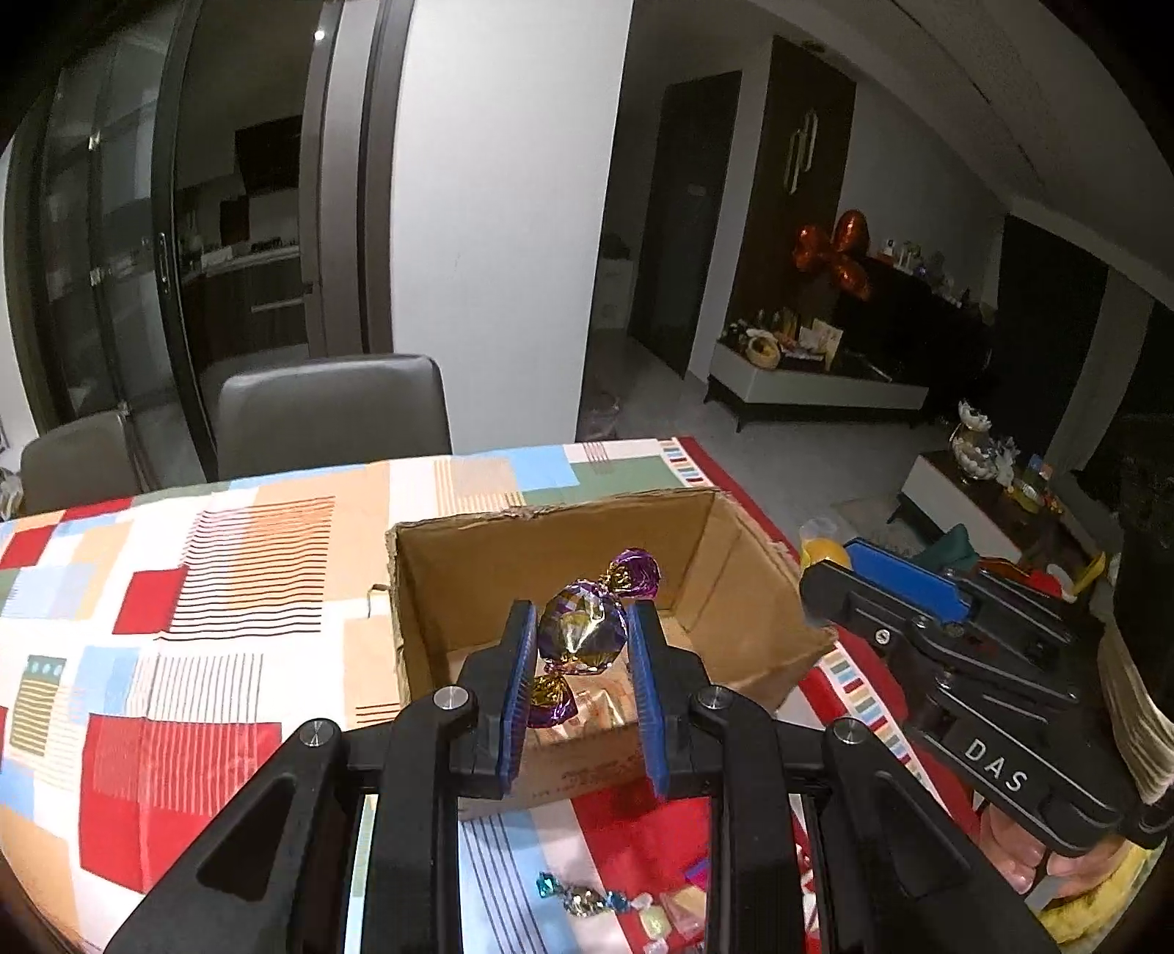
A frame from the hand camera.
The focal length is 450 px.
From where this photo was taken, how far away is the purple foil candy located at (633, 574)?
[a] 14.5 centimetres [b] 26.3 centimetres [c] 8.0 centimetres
a

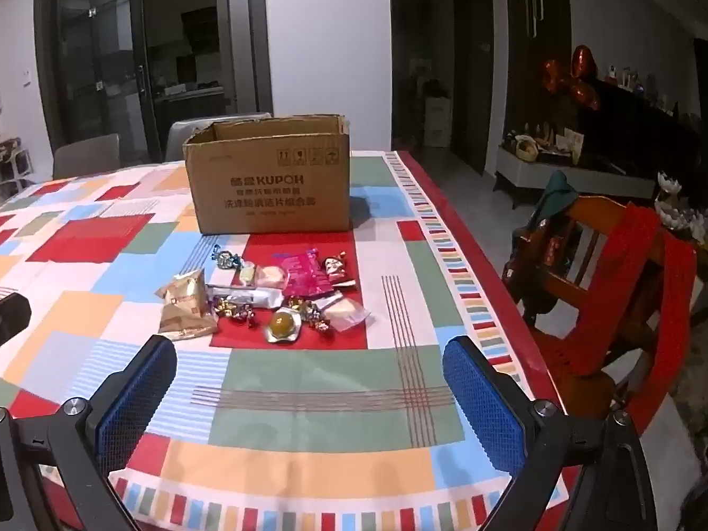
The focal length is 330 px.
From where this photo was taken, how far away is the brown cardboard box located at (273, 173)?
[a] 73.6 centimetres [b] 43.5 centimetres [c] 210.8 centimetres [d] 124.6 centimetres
b

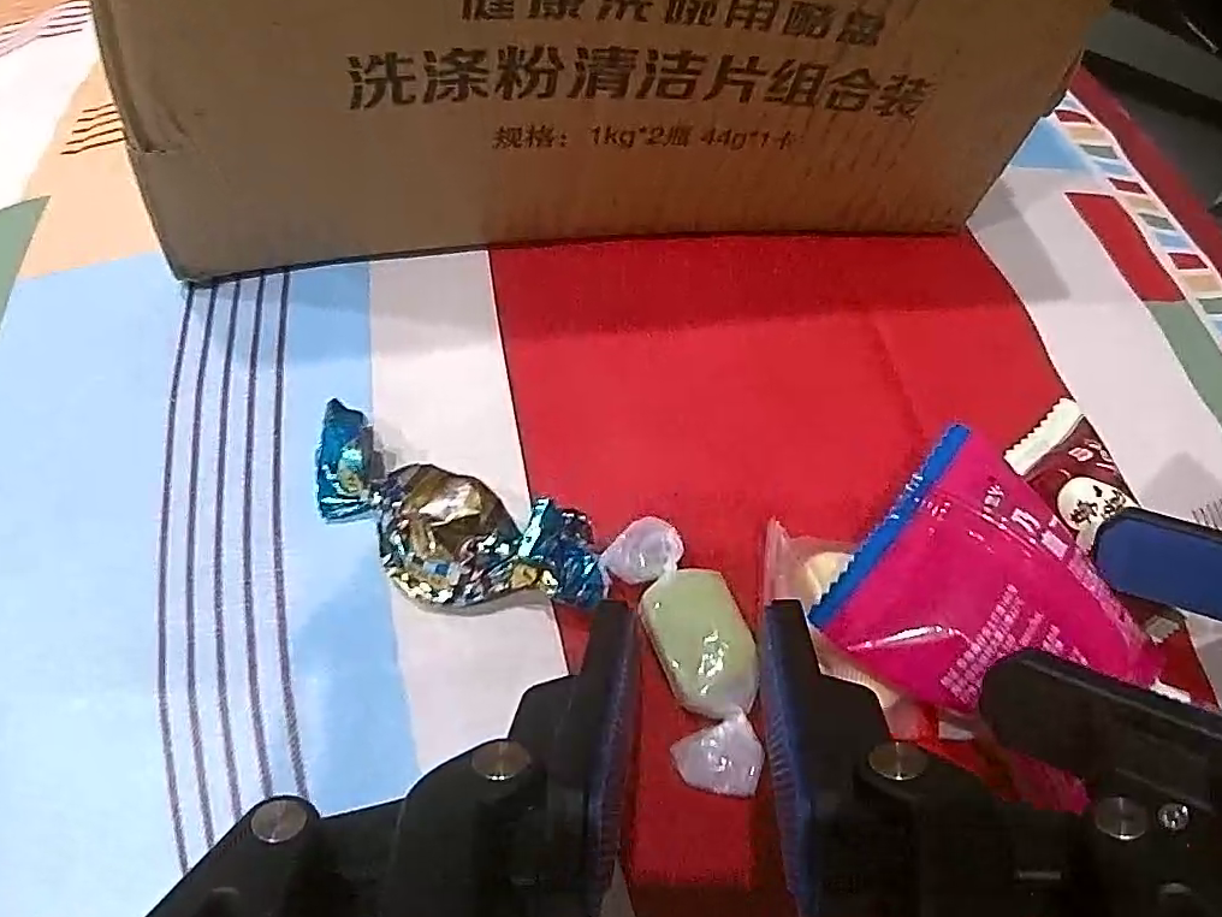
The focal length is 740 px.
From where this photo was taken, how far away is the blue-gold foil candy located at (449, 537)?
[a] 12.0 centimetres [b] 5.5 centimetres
a

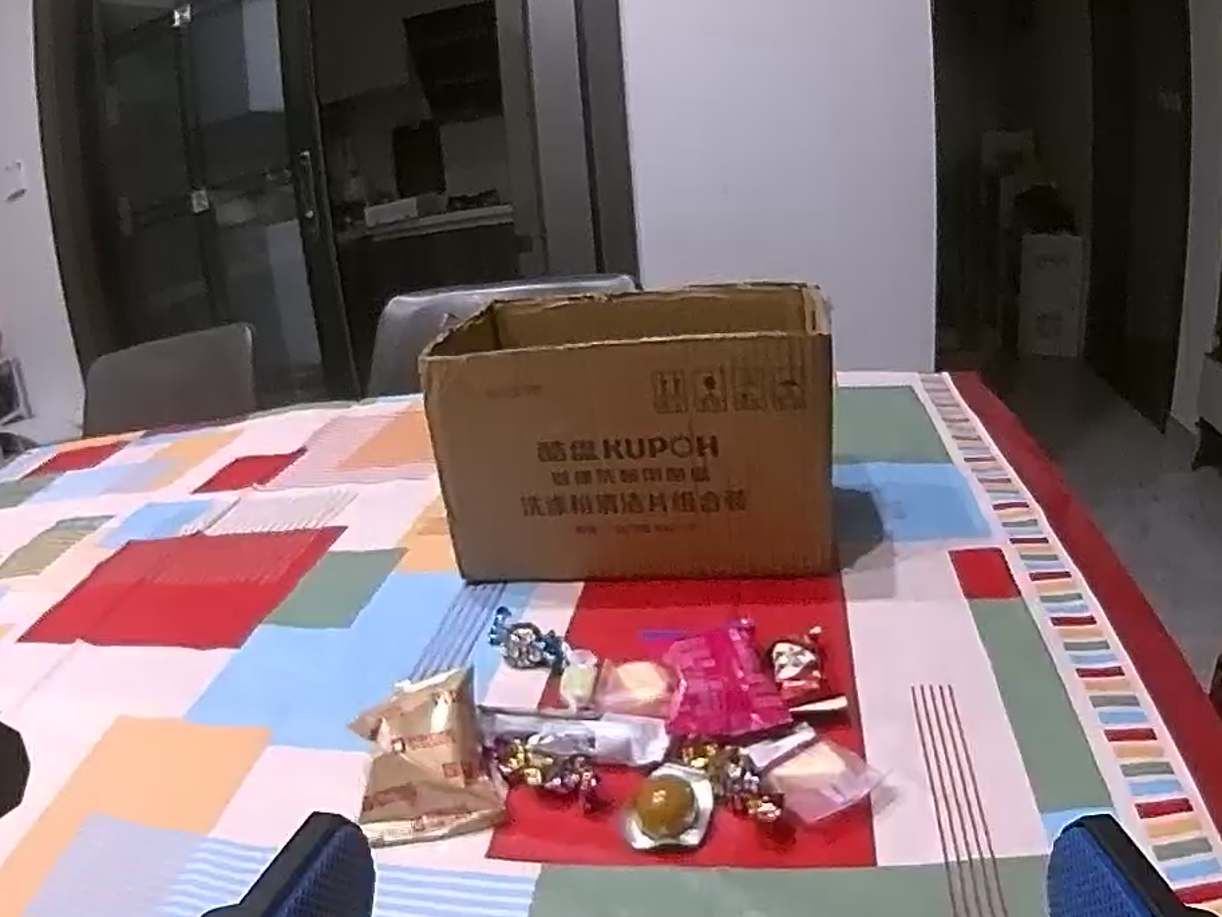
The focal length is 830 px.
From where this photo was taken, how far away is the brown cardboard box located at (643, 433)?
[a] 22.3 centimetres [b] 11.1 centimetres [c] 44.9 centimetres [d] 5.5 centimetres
c

